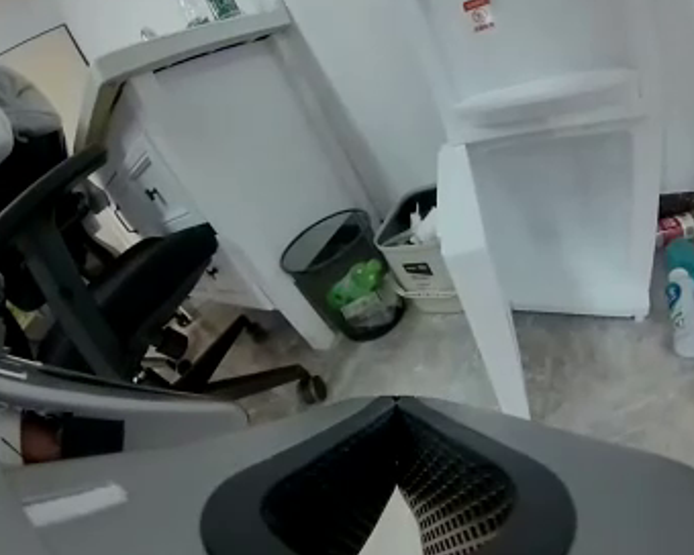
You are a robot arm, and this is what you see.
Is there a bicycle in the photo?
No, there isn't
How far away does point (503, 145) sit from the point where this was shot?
37.1 centimetres.
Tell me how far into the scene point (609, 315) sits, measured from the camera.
44.8 centimetres.
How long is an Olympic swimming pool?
50 metres
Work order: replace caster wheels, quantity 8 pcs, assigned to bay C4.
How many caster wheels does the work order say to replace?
The work order says to replace 8 caster wheels.
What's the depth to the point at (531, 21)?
24.9 centimetres.
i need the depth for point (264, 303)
75.0 centimetres.
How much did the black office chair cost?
Can't tell from the photo
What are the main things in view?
Office chair, desk, two bins, white cabinet, bottles
